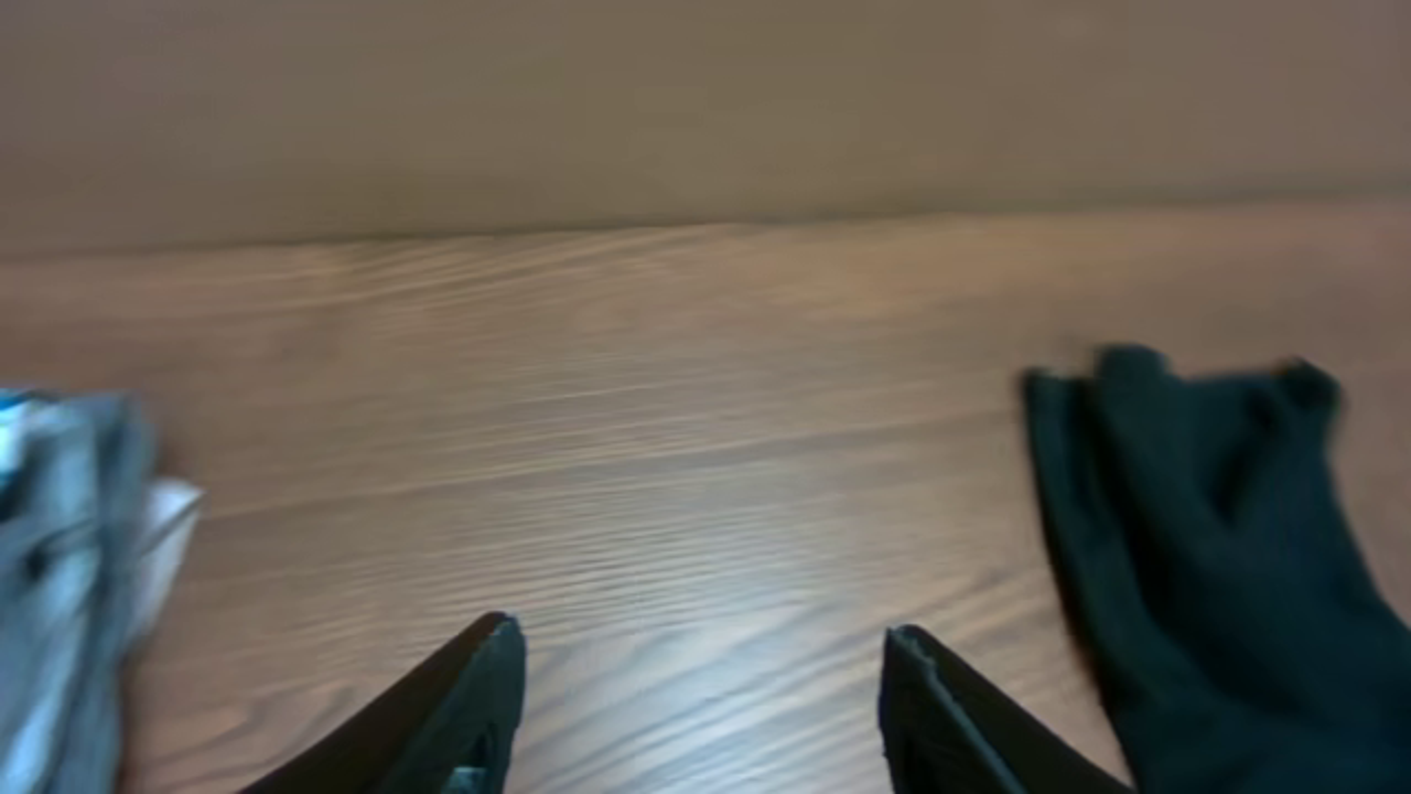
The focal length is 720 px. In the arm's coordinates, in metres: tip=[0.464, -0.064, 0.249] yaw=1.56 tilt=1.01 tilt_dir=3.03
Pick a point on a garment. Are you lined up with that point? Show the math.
Garment: pixel (1246, 638)
Going straight down, the gripper lands at: (612, 774)
Offset right in the picture: about 0.321 m
Offset up in the picture: about 0.066 m
Picture right, in the arm's axes = (cos(yaw), sin(yaw)) = (cos(1.56), sin(1.56)) = (0.011, 1.000)
Picture up, in the arm's axes = (-sin(yaw), cos(yaw)) = (-1.000, 0.011)
Move = offset right * picture right + offset up * picture up = 0.321 * (0.011, 1.000) + 0.066 * (-1.000, 0.011) = (-0.062, 0.322) m
Goal = tip + move = (0.464, -0.064) + (-0.062, 0.322) = (0.402, 0.258) m
Distance to move = sqrt((-0.062)^2 + 0.322^2) = 0.328 m
Lined up (within 0.02 m)? 0.328 >= 0.02, so no
